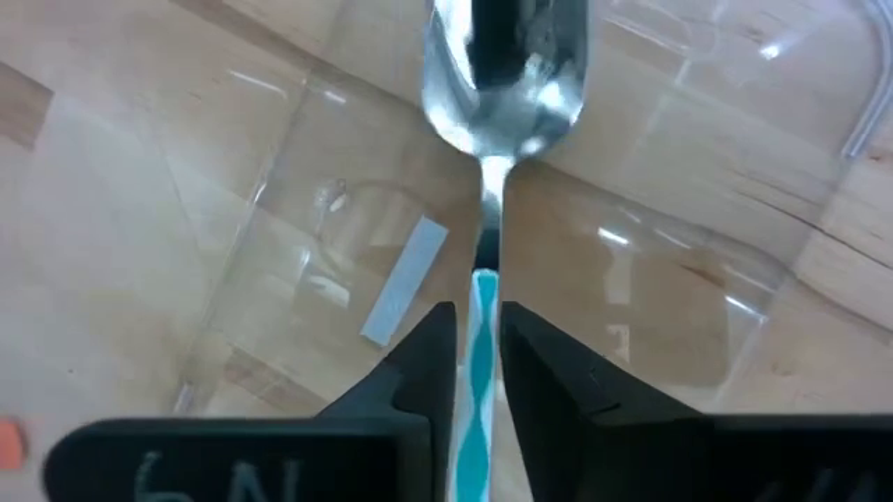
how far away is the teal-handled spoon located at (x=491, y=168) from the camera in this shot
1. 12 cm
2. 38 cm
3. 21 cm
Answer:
1.
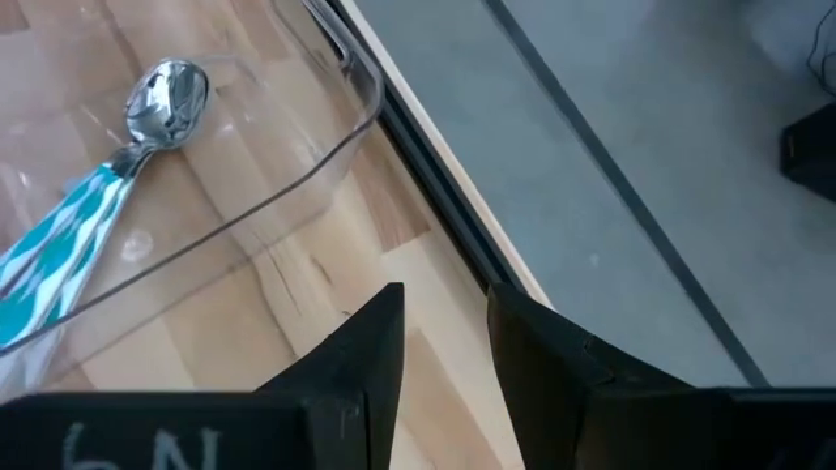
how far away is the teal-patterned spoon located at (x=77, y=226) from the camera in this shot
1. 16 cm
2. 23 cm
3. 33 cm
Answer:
2.
